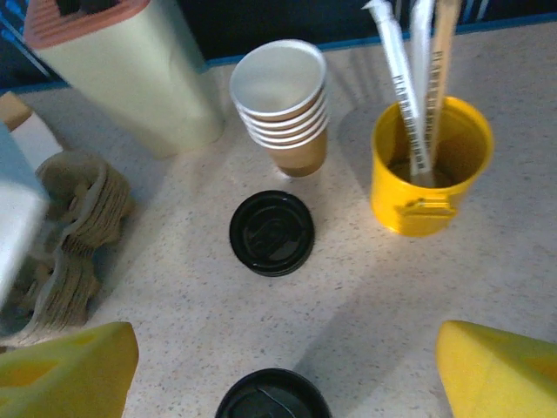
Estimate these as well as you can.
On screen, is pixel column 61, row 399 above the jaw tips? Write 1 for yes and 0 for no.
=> 0
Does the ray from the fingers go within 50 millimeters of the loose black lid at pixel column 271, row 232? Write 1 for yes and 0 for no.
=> 0
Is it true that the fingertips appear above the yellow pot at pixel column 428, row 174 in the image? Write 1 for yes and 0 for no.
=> 0
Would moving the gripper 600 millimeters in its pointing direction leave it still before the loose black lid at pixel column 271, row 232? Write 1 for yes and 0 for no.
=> 0
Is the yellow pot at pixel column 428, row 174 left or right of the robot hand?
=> right
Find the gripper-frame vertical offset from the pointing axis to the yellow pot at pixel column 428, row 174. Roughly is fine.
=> down: 4 centimeters
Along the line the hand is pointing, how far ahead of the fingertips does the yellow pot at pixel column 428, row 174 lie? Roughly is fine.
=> 23 centimeters
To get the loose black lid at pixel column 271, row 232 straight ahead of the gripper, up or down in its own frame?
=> down
